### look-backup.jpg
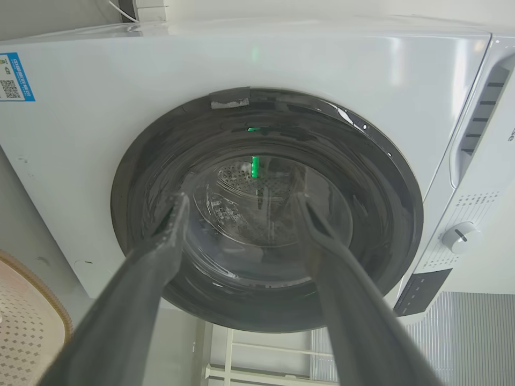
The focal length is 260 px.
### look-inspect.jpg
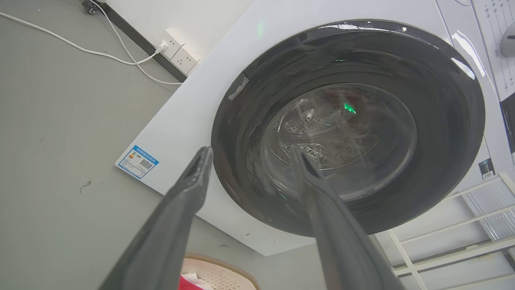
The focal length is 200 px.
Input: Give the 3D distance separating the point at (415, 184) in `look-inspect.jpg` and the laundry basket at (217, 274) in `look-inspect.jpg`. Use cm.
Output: About 50.5 cm
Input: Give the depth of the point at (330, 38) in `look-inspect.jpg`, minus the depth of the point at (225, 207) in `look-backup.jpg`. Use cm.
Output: -23.0 cm
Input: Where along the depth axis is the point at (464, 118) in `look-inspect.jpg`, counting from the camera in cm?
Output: About 31.0 cm
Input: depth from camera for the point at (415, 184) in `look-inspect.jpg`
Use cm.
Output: About 40.3 cm
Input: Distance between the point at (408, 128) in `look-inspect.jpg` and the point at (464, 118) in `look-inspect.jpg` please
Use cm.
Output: About 8.1 cm
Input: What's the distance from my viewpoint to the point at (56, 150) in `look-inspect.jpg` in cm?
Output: About 47.4 cm
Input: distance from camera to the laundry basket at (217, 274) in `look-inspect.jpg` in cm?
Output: About 48.9 cm
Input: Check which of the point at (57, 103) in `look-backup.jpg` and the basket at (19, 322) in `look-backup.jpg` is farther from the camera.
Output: The basket at (19, 322) in `look-backup.jpg`
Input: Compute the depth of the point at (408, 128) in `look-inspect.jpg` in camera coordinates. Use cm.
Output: About 36.2 cm
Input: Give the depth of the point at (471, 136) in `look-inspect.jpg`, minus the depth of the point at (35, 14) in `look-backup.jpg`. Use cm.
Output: -19.7 cm
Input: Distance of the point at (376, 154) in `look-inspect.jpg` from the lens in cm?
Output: About 43.7 cm
